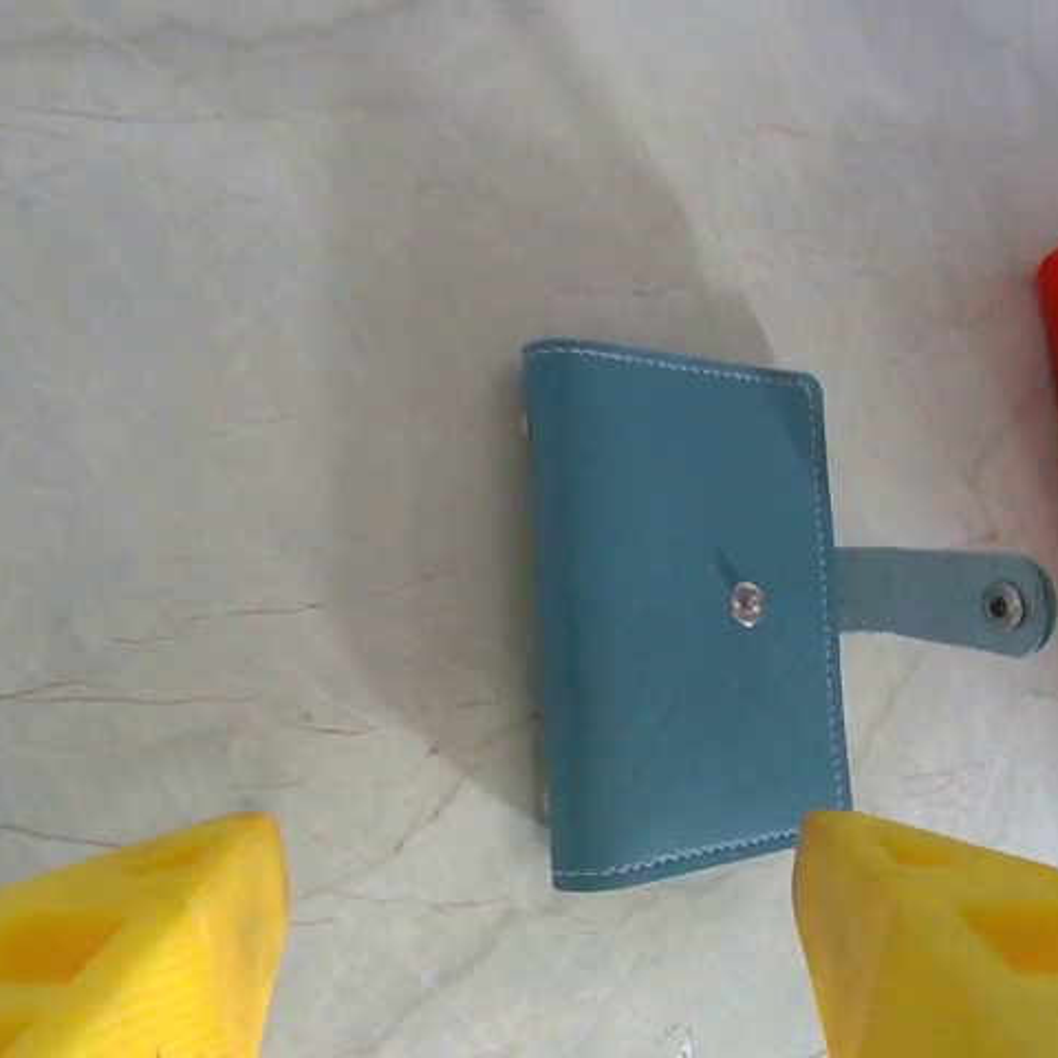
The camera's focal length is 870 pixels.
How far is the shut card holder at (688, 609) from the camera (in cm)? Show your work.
Actual span ≈ 10.2 cm
Edges: (537, 616), (1057, 595)
Span in the image = sqrt((1057 - 537)^2 + (616 - 595)^2) = 520 px
Distance from the camera = focal length * actual span / span in the image = 870 * 10.2 / 520 = 17.1 cm
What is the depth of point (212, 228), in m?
0.155
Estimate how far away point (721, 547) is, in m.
0.181
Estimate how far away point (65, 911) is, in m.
0.070
